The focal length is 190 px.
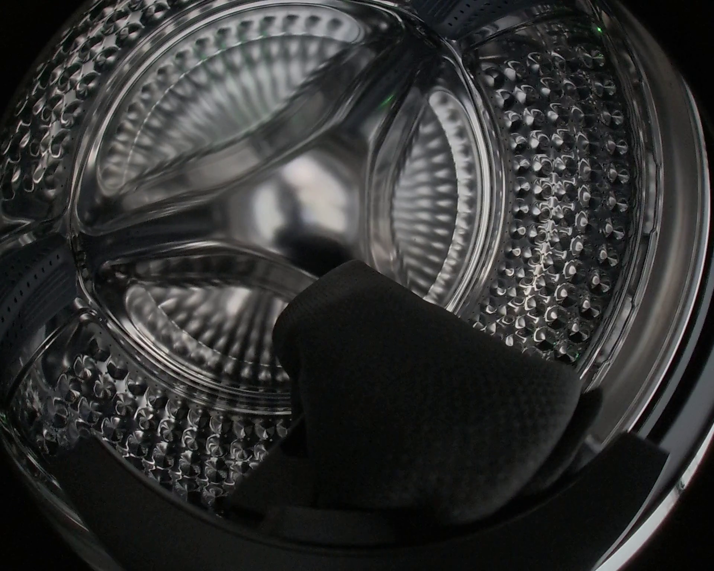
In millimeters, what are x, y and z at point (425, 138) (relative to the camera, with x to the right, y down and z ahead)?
(63, -135, 146)

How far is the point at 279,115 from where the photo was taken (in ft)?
0.318

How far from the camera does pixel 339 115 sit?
109 mm

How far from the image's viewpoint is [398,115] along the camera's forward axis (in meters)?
0.125

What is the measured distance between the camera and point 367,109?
115mm

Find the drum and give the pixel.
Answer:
(551, 223)

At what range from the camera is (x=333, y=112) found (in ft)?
0.349

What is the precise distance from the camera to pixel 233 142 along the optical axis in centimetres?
9.7

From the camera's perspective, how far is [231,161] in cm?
10.1

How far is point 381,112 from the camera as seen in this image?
0.119 meters

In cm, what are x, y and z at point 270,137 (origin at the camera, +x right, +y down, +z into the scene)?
(-5.7, -9.8, 10.2)

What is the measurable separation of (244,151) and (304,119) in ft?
0.148

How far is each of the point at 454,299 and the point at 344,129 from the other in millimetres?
230
